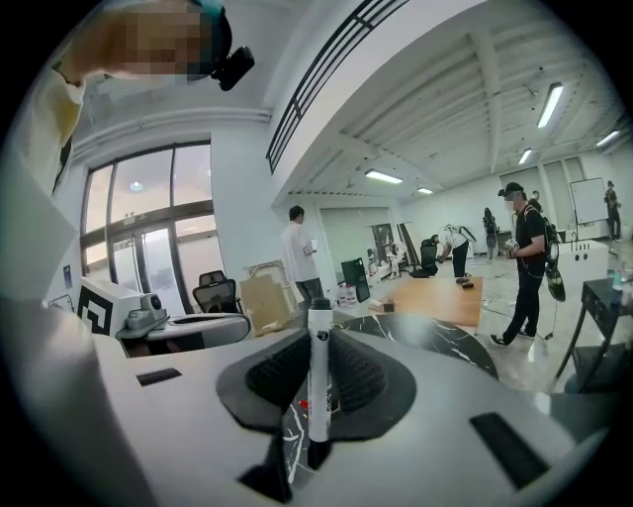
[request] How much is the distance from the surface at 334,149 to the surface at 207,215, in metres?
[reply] Around 2.85 meters.
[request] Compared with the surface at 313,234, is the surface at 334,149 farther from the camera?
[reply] Nope.
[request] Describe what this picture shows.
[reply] A fisheye view of a large white room with several people standing around, a wooden-topped table, some chairs, and a white marker upright between the dark gripper fingers in the foreground.
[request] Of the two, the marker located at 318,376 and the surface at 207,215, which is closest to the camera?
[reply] The marker located at 318,376.
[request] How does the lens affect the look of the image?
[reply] Strong fisheye distortion with dark corners
